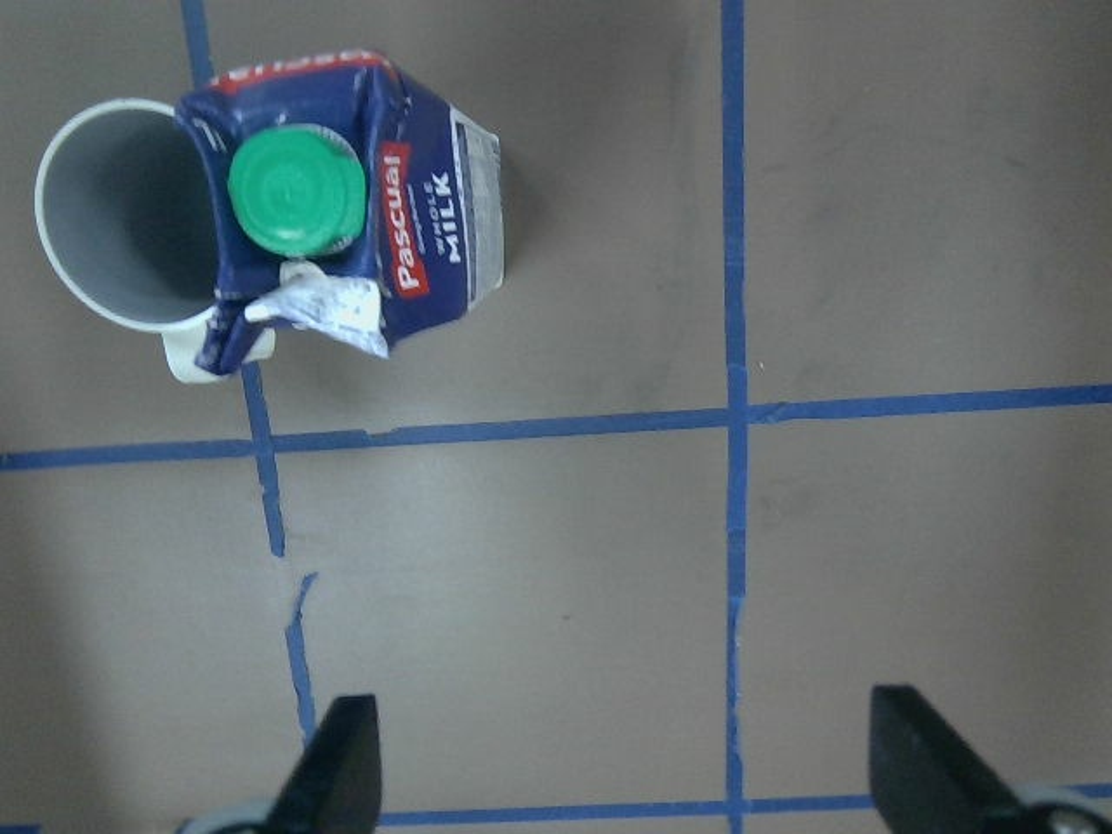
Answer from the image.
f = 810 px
**x, y, z in metres of the cup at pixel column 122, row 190 relative to the camera (x right, y down, z forward)?**
-0.185, -0.096, 0.340

